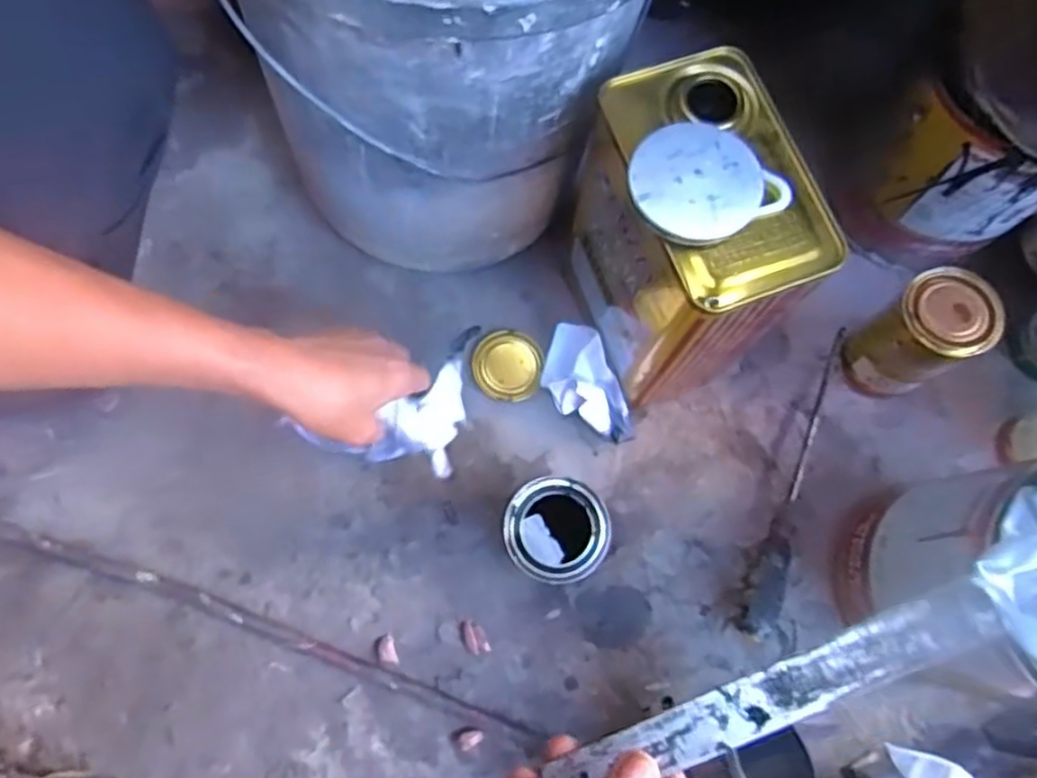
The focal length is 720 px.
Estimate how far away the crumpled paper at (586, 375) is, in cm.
63.1
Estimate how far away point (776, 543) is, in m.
0.621
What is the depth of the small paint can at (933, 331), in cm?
61.2
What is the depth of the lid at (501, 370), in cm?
65.6
